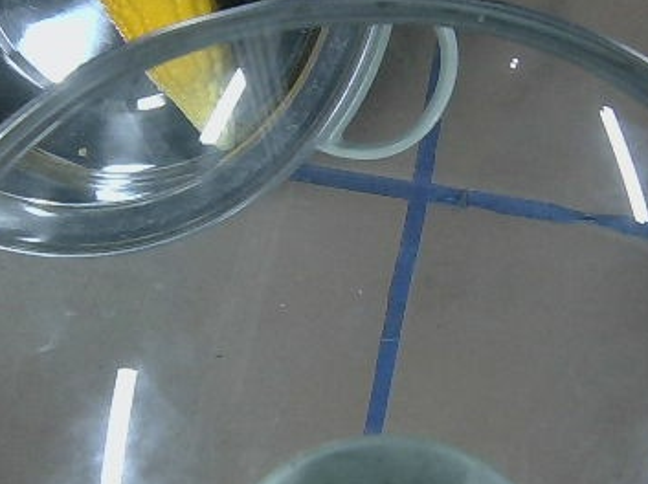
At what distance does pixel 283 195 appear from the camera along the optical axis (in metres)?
0.455

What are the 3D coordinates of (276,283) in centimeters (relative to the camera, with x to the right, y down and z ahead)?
(-2.6, 2.3, 46.3)

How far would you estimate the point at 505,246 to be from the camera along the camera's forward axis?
458 millimetres

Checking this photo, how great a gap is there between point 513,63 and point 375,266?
0.420ft

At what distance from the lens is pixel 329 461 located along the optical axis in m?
0.158

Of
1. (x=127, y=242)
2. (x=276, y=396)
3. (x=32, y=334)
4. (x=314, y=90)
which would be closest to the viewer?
(x=314, y=90)

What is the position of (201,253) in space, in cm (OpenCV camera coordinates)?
(-6.3, 0.6, 43.7)

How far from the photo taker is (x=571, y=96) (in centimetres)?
44.4

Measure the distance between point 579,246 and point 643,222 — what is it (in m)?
0.036

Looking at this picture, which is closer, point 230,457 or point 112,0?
point 112,0

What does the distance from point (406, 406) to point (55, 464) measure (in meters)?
0.191

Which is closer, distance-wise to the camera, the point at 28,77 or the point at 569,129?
the point at 28,77

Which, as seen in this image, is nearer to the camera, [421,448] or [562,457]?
[421,448]

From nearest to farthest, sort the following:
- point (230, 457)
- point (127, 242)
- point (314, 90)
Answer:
point (314, 90) → point (127, 242) → point (230, 457)

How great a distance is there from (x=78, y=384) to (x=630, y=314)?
296 millimetres

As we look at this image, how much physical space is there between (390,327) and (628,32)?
197 mm

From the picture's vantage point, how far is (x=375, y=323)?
18.40 inches

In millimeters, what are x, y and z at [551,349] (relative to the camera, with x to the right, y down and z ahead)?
(126, 60, 468)

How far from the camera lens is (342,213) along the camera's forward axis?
45.7 centimetres

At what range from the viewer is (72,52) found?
1.360 feet

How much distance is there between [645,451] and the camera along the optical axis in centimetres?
47.6

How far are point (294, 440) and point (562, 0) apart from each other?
0.907ft

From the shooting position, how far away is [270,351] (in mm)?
468
